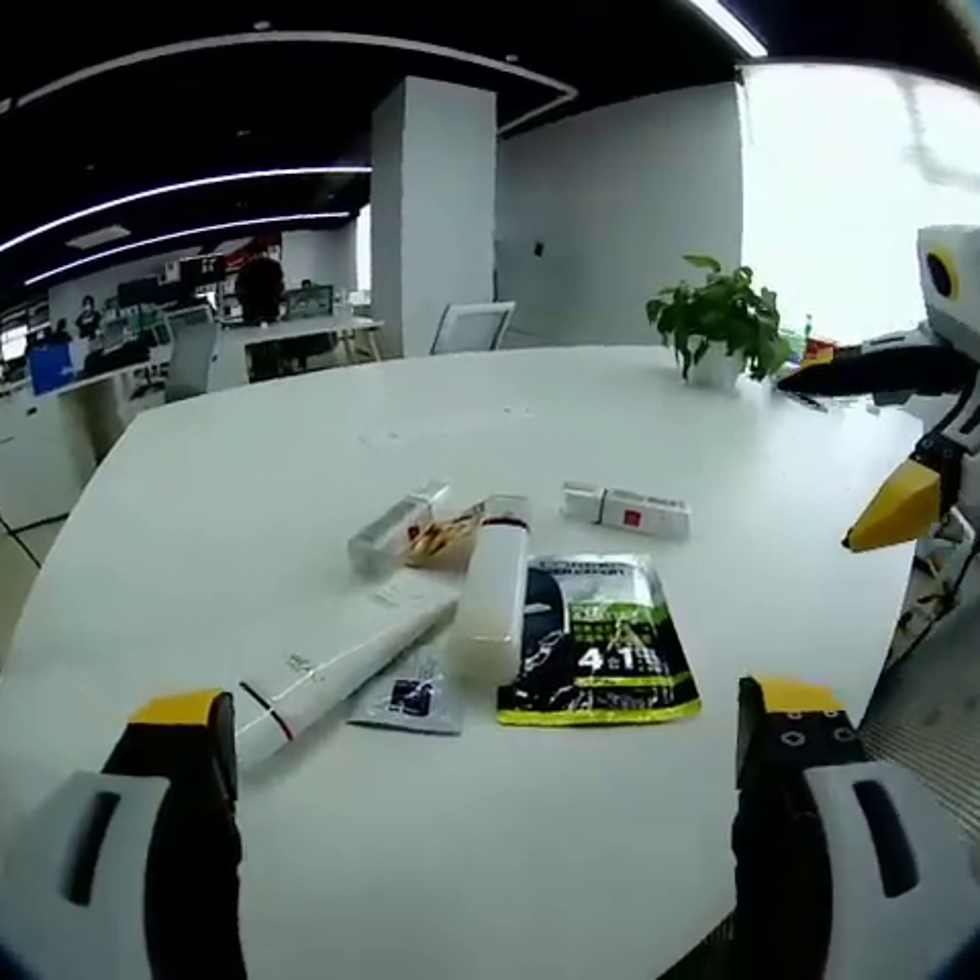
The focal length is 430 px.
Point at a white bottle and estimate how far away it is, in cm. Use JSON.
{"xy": [488, 613], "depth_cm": 23.0}
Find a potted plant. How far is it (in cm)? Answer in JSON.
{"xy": [721, 325], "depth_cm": 84.4}
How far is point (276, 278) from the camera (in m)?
3.216
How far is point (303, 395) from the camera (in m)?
0.828
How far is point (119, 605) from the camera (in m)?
0.257
